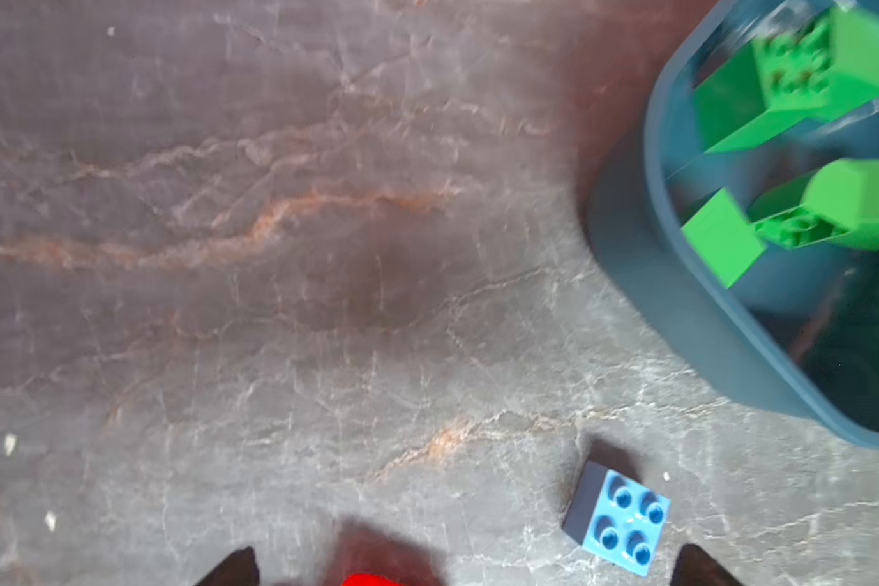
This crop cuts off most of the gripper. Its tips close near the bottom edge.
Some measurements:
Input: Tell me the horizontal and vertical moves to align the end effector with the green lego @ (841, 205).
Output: right 7.0 inches and up 1.8 inches
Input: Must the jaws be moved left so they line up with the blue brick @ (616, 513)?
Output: no
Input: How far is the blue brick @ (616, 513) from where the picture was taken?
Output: about 7.0 inches
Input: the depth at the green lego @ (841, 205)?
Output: about 7.8 inches
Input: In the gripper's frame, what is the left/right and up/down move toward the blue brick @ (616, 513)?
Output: right 2.5 inches and down 2.3 inches
